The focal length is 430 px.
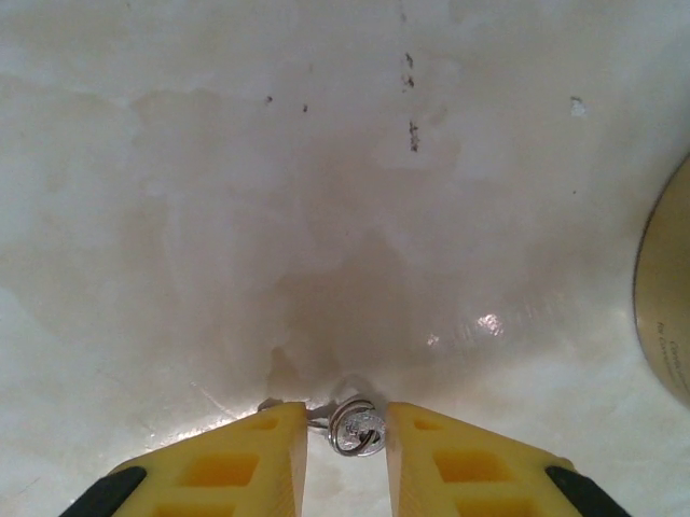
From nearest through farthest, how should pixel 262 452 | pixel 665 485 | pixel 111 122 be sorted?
pixel 262 452
pixel 111 122
pixel 665 485

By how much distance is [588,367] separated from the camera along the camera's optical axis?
0.371ft

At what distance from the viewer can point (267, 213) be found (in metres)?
0.10

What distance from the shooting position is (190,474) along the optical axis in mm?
65

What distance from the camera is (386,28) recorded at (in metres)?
0.09

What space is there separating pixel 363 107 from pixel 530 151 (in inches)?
1.61

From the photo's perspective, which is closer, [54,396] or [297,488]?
[297,488]

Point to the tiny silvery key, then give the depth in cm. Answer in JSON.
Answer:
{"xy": [353, 428], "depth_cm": 10.9}

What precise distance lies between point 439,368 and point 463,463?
38mm

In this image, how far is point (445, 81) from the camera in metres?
0.10

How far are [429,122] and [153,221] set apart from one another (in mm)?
66

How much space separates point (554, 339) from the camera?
0.11m

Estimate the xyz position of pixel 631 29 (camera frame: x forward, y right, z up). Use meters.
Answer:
(0.096, 0.065, 0.054)

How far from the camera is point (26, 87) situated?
0.286ft

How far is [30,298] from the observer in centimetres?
9.6

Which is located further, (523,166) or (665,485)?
(665,485)

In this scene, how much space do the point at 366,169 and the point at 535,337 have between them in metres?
0.06

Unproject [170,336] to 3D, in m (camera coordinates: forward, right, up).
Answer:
(0.101, -0.042, -0.018)
